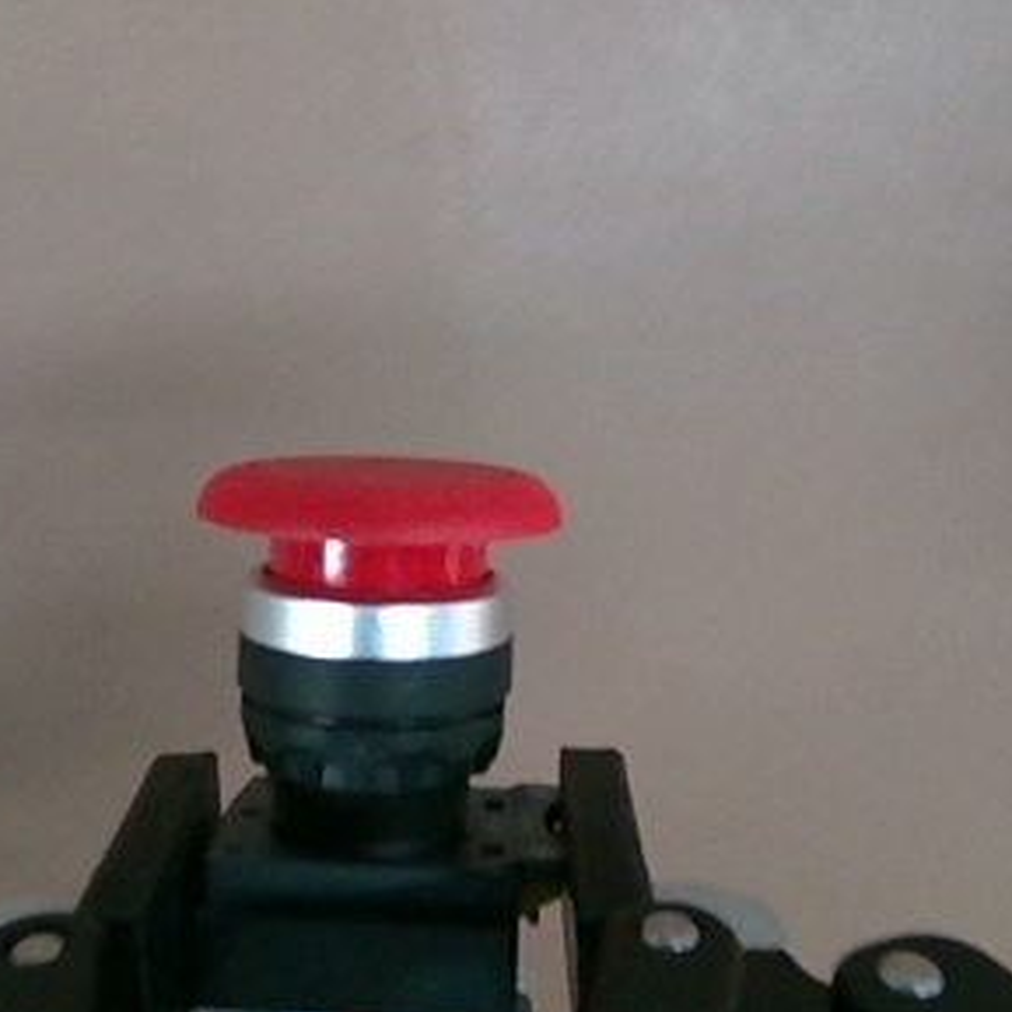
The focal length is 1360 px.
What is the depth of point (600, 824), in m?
0.139
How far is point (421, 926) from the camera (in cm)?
13.4
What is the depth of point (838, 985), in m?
0.109
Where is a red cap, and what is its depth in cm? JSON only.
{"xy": [369, 530], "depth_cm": 13.6}
